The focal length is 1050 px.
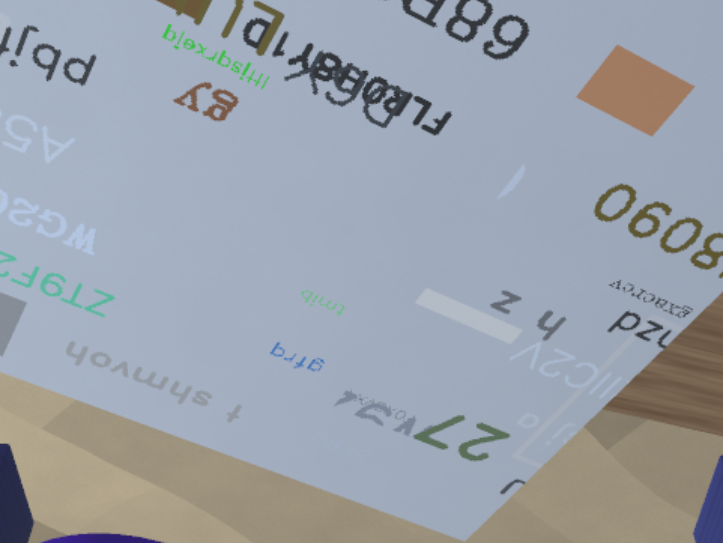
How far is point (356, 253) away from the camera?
27.1cm

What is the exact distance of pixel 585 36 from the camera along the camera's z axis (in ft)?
0.749

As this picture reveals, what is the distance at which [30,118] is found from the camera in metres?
0.247

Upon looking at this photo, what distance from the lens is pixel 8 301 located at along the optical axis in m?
0.286

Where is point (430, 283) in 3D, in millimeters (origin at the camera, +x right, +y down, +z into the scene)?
(18, 3, 276)

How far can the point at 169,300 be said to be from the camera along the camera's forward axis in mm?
284

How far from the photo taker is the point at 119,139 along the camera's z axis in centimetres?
25.0

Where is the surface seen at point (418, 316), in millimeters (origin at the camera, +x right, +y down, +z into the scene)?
(15, 12, 284)

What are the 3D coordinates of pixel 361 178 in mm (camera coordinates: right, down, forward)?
(0, -23, 255)

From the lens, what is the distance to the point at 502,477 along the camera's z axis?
0.327m

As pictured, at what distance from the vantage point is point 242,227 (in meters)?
0.266

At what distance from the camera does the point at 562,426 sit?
31.1 cm
